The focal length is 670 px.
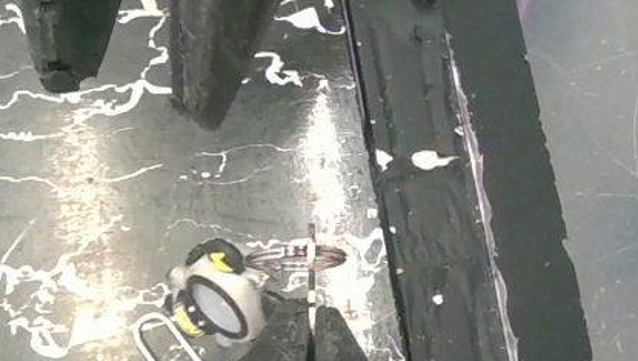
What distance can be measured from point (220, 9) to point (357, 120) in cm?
33.3

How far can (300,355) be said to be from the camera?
11.5 centimetres

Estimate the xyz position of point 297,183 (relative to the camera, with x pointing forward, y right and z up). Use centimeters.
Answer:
(41.9, -1.3, -0.3)

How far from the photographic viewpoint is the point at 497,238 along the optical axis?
42.9 centimetres

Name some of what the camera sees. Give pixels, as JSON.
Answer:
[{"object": "thin key ring", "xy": [295, 260]}]

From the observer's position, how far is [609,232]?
1.451ft

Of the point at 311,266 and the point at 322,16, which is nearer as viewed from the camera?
the point at 311,266

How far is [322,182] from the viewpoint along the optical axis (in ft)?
1.39

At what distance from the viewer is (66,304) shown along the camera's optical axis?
15.02 inches

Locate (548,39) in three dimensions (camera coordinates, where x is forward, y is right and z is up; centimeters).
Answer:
(47.1, 16.0, 9.8)

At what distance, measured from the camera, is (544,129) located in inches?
17.85

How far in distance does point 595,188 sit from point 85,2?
1.315ft

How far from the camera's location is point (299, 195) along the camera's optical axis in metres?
0.42

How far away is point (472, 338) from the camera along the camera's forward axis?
413 mm

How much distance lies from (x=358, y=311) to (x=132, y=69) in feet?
0.67

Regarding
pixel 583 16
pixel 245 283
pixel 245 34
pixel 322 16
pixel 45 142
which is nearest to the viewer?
pixel 245 34

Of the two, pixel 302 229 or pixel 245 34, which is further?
pixel 302 229

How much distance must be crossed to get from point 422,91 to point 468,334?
162 millimetres
